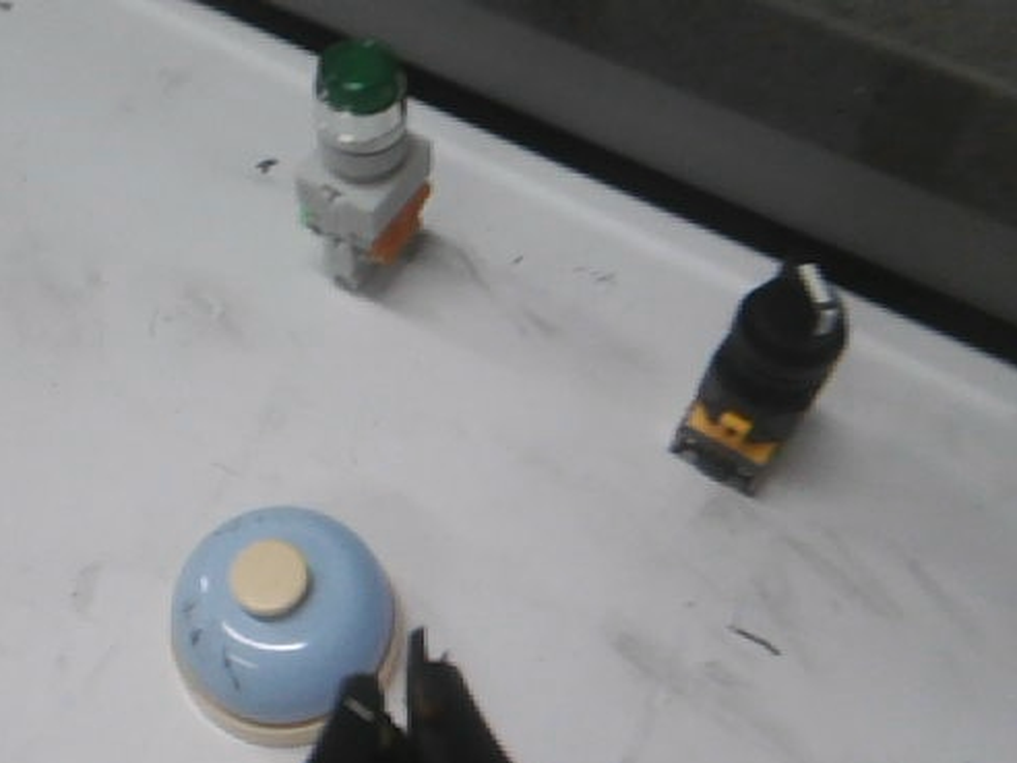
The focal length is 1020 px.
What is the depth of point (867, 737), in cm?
27.5
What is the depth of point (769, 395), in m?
0.276
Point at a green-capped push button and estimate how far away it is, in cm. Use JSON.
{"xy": [360, 77], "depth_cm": 28.4}
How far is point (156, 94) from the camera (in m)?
0.396
